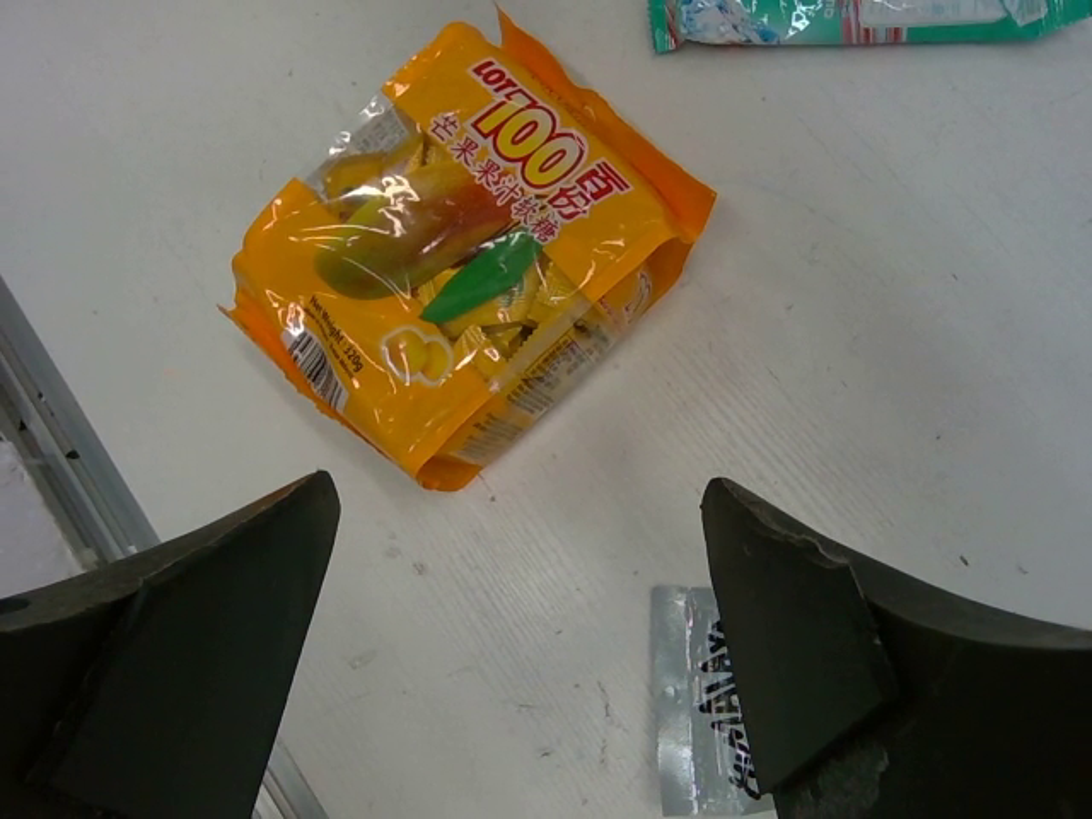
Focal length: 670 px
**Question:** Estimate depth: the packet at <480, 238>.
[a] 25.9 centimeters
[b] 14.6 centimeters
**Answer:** [a]

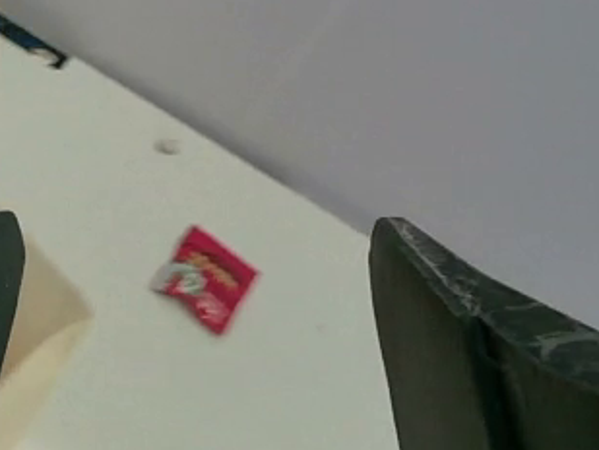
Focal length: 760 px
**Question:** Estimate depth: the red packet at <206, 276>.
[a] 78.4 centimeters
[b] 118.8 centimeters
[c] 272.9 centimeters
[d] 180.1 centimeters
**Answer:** [a]

